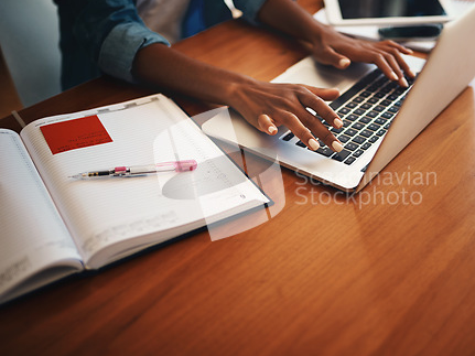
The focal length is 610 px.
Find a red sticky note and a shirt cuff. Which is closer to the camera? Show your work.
Red sticky note: at (75, 133), depth ≈ 73.1 cm
Shirt cuff: at (125, 49), depth ≈ 85.3 cm
Compare the depths: 73.1 < 85.3
Answer: red sticky note
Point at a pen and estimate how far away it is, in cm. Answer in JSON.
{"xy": [140, 170], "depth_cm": 67.9}
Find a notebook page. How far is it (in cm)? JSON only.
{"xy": [139, 194], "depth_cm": 65.6}
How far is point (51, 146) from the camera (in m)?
0.71
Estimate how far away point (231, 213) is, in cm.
65.5
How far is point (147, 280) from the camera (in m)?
0.61
